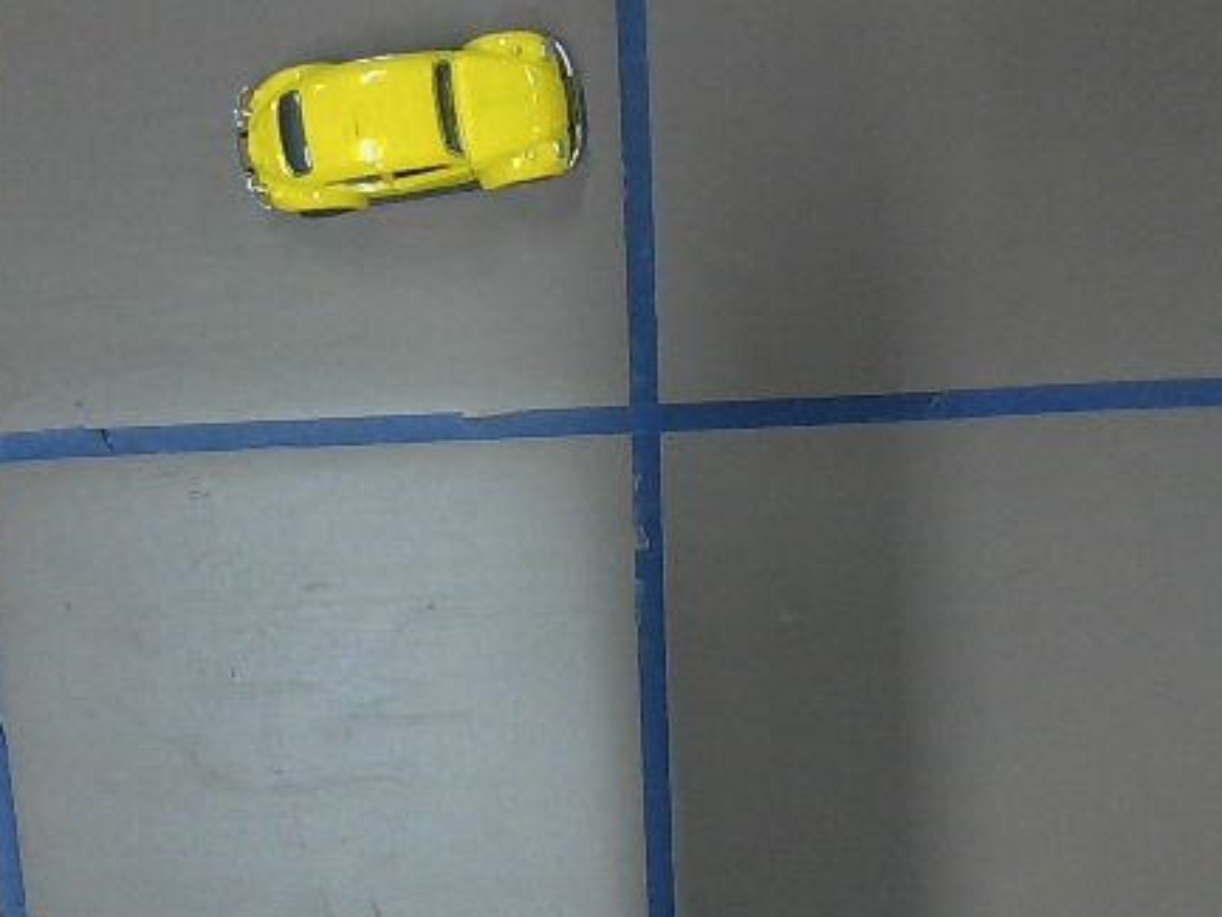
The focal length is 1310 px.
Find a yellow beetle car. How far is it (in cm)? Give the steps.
Position in the image: (489, 114)
Opposite edges: (241, 151), (578, 97)
Size in pixels = √((578 - 241)² + (151 - 97)²) = 341 px
Real size ≈ 11.2 cm
Depth = focal length × real size / size in pixels = 1310 × 11.2 / 341 = 43.0 cm
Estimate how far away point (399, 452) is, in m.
0.464
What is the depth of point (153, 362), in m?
0.459
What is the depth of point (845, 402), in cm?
46.0
